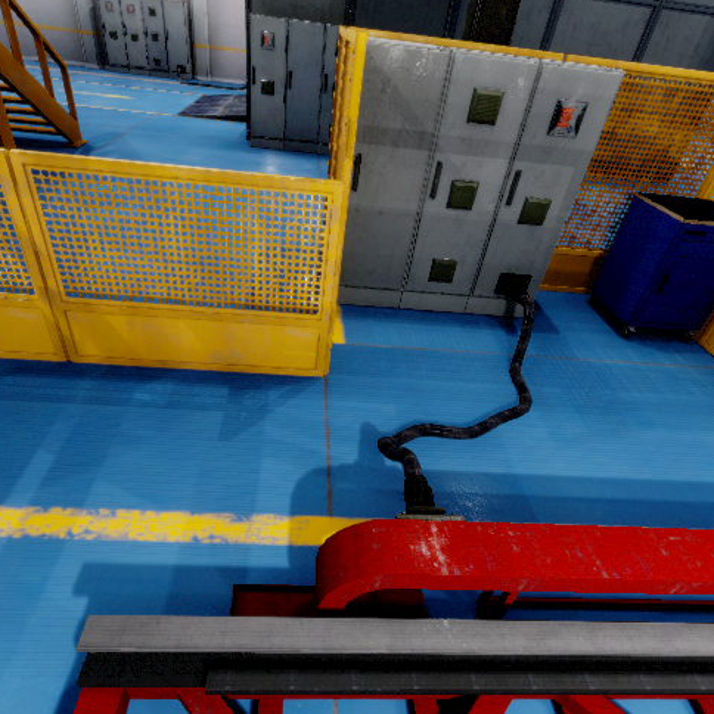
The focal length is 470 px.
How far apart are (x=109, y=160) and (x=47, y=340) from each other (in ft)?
4.92

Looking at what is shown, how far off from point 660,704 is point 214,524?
7.62ft

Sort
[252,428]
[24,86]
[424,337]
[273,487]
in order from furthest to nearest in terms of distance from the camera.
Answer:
[24,86] → [424,337] → [252,428] → [273,487]

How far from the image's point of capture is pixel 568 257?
566cm

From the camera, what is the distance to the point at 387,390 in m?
3.81

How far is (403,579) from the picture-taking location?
184 cm

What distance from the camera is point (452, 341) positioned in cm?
458

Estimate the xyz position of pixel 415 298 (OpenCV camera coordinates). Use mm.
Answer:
(586, -577, 4957)

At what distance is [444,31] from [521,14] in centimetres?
150

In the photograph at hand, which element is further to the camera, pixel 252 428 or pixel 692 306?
pixel 692 306

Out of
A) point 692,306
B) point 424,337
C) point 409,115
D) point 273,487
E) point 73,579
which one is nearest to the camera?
point 73,579

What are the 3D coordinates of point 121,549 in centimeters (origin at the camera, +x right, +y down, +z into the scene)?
(-124, 102, 235)

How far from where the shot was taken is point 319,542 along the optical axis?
2.56 meters

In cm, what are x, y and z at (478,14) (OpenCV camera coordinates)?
(119, -339, 505)

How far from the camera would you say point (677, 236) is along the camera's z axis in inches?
176

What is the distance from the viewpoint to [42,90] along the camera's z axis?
24.7 ft

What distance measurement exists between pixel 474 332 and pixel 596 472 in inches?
73.1

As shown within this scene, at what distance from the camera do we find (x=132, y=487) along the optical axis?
2.69 m

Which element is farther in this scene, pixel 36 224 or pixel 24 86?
pixel 24 86

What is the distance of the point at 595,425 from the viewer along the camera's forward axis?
378 cm

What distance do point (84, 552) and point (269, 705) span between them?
1.24m

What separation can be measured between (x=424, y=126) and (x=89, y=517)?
12.3 ft
